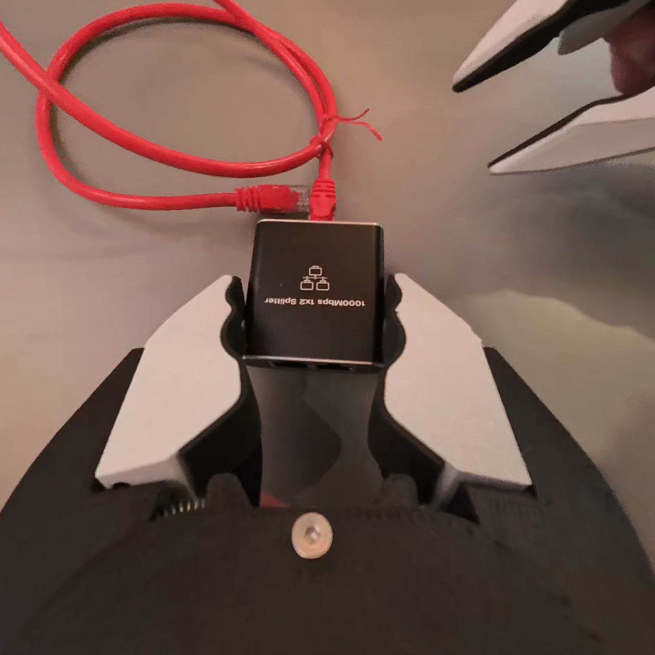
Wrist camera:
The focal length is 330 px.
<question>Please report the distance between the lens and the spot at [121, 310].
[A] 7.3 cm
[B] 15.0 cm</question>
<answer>B</answer>
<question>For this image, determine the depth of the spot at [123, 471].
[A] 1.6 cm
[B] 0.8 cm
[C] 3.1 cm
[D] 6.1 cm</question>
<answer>D</answer>
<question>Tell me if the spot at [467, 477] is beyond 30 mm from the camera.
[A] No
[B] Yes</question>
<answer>B</answer>
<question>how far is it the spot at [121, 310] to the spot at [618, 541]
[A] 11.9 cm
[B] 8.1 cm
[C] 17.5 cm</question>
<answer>C</answer>
